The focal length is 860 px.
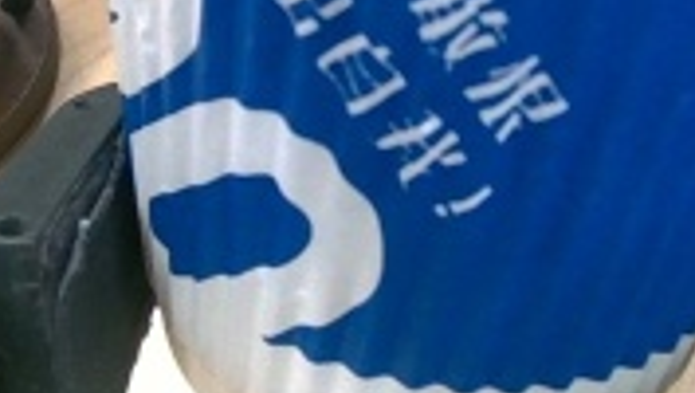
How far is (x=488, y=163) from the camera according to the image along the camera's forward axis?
5.8 centimetres

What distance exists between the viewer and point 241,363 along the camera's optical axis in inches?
3.01

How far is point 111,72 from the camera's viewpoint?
0.747 ft

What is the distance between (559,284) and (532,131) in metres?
0.015

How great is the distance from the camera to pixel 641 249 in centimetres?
6.5

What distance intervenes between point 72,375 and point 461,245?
0.115 ft

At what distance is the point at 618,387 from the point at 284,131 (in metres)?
0.039

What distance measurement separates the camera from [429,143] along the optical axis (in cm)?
5.7

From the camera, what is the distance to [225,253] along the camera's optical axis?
2.73 inches

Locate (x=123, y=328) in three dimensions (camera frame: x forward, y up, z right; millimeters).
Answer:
(85, -13, -22)

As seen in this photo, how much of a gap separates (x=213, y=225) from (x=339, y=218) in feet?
0.038

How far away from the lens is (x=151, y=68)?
0.063 metres

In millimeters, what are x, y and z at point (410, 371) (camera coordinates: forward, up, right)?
(71, -14, 5)

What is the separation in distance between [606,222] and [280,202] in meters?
0.024

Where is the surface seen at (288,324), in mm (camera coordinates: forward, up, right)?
(71, -10, -5)

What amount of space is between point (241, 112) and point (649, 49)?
2.7 centimetres

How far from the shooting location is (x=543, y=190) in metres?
0.059

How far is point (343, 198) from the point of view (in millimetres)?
61
